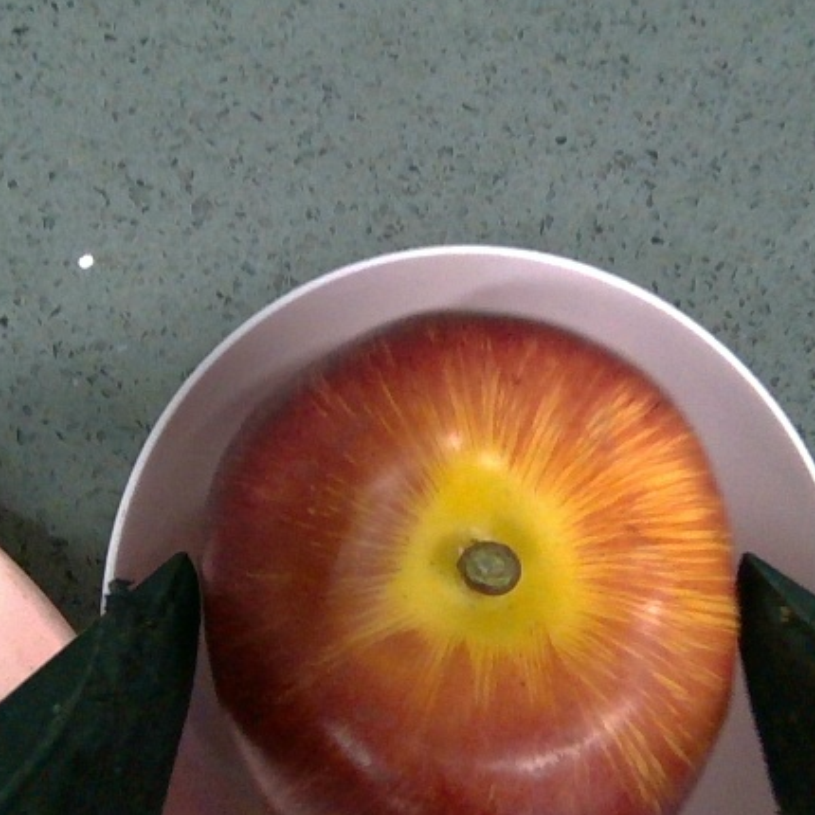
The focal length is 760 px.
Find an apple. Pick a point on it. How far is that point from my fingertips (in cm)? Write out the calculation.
Where the fingertips would meet: at (462, 580), depth: about 10.2 cm
Apple: at (472, 584), depth: about 8.5 cm
Forward = object depth - fingertip depth = 8.5 - 10.2 = -1.7 cm
Right of the fingertips: about 0.0 cm
Down from the fingertips: about -0.2 cm
Straight-line distance = sqrt(forward^2 + right^2 + down^2) = sqrt((-1.7)^2 + 0.0^2 + (-0.2)^2) = 1.7 cm
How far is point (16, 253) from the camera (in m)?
0.17
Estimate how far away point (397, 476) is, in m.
0.09
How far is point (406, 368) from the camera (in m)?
0.09
